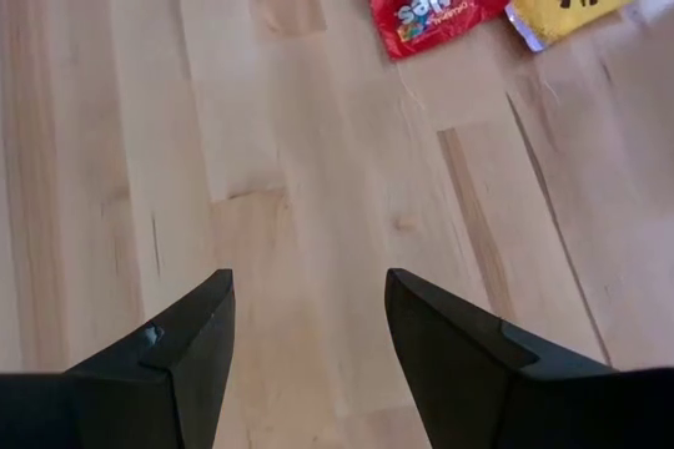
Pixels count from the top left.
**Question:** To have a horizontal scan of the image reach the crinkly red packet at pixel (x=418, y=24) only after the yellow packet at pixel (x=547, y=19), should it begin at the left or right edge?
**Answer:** Right.

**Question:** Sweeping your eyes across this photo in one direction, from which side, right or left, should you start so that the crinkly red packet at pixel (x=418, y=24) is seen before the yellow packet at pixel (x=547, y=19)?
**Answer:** Left.

